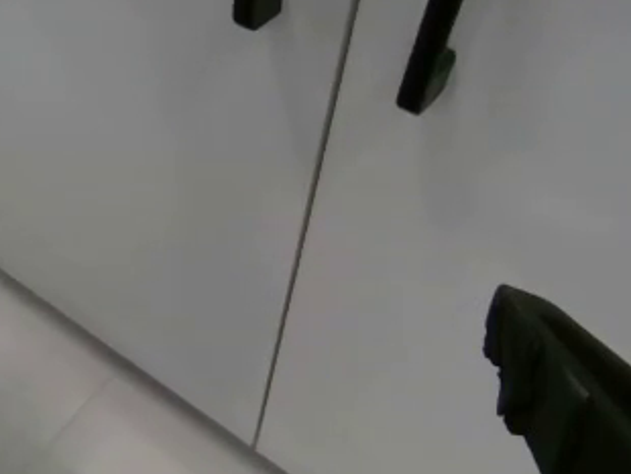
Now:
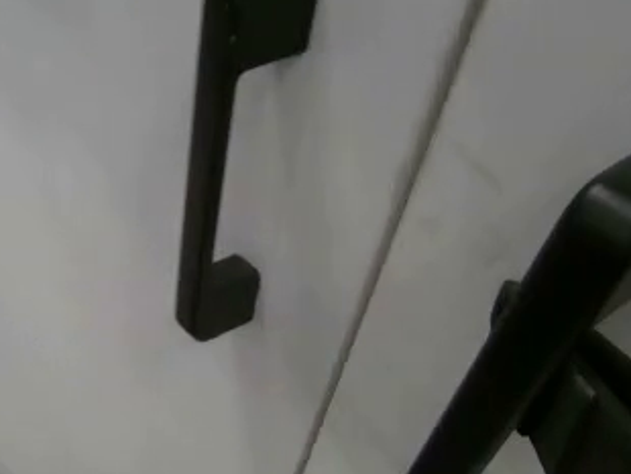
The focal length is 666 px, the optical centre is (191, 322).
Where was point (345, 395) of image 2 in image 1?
[357, 31]
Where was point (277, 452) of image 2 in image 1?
[311, 103]
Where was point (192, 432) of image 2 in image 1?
[238, 127]
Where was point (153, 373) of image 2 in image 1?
[199, 95]
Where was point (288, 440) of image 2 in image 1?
[318, 88]
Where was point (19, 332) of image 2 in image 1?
[48, 129]
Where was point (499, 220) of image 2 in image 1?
out of view
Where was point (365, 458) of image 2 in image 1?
[375, 70]
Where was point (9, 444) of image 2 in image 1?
[38, 253]
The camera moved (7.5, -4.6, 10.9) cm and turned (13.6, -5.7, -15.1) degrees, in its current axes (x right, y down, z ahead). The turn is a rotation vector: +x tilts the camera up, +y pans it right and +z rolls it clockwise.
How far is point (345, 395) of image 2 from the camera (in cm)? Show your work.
Same point in image 1: (357, 31)
Lens distortion: small
With the camera's turn undone = (357, 31) rotated by (-13.6, 5.7, 15.1) degrees = (465, 255)
Parallax in y = 255 − 395 = -140 px
Pixels from centre = 255 − 322 = -67 px
Depth = (focal length × move down − pixels from centre × move ahead) ÷ parallax = (666 × (-4.6) − (-67) × 10.9) ÷ (-140) = (-3063.6 − (-730.3)) ÷ (-140) = -2333.3 ÷ (-140) = 16.7 cm
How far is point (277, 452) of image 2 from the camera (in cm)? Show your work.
Same point in image 1: (311, 103)
Lens distortion: small
With the camera's turn undone = (311, 103) rotated by (-13.6, 5.7, 15.1) degrees = (406, 310)
Parallax in y = 310 − 452 = -142 px
Pixels from centre = 310 − 322 = -12 px
Depth = (focal length × move down − pixels from centre × move ahead) ÷ parallax = (666 × (-4.6) − (-12) × 10.9) ÷ (-142) = (-3063.6 − (-130.8)) ÷ (-142) = -2932.8 ÷ (-142) = 20.7 cm
